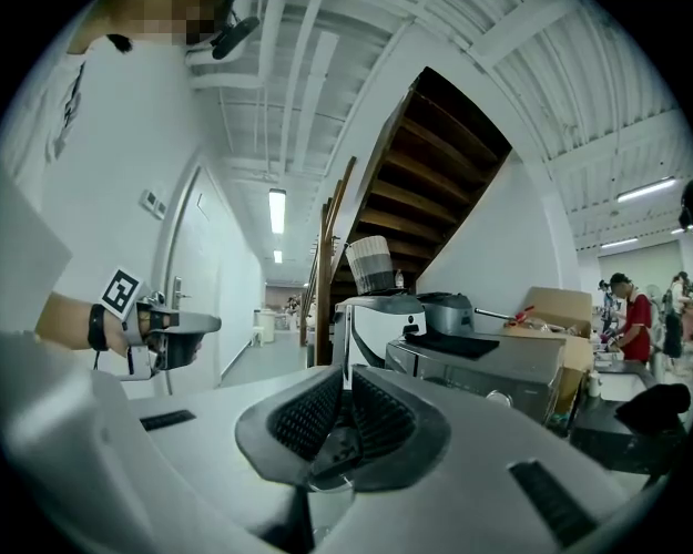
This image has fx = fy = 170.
Depth reading at the surface at (238, 287)? Tell me briefly.
8.2 ft, roughly.
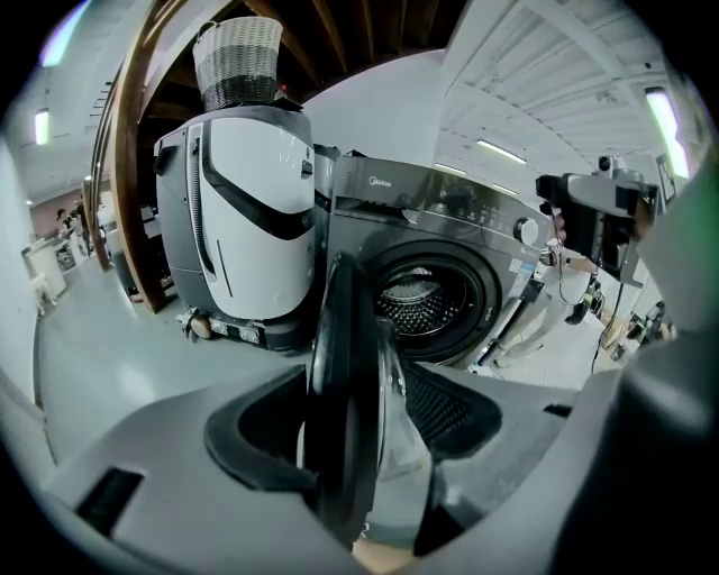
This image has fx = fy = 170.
Depth reading at the surface at (397, 243)? Tell me briefly.
1.3 ft, roughly.
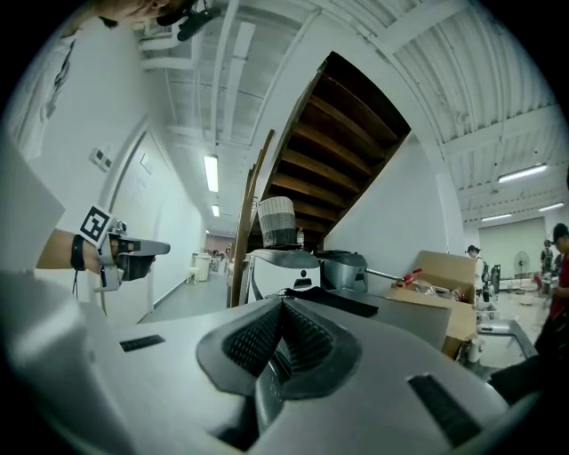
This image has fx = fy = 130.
Depth reading at the surface at (313, 161)? Tell me briefly.
4.4 ft, roughly.
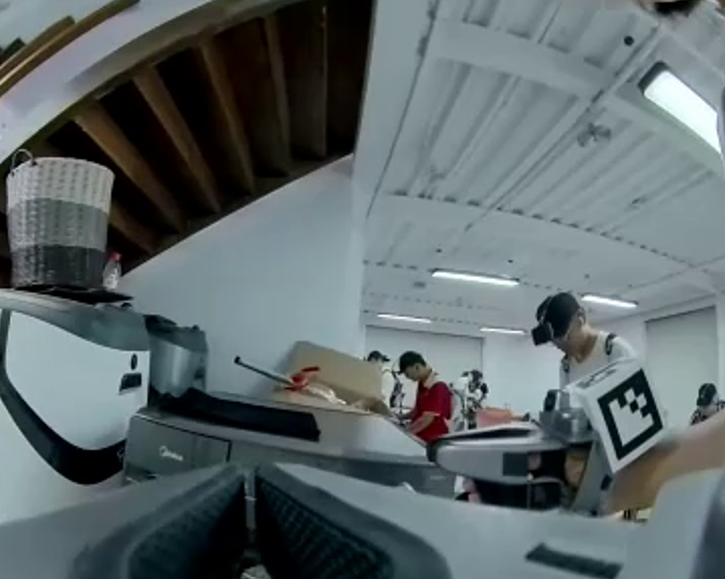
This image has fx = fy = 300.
Depth reading at the surface at (415, 198)? Tell me briefly.
10.5 ft, roughly.
